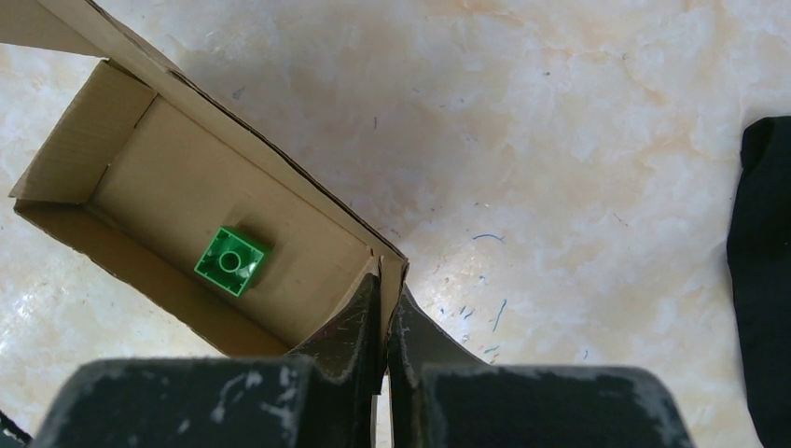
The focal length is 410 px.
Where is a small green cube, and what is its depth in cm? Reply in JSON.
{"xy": [228, 265], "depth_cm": 25.6}
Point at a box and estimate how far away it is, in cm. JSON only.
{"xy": [152, 170], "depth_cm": 26.7}
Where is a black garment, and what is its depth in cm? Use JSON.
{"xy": [759, 238], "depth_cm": 24.7}
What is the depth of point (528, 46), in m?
0.245
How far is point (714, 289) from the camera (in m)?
0.264
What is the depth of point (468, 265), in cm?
27.0
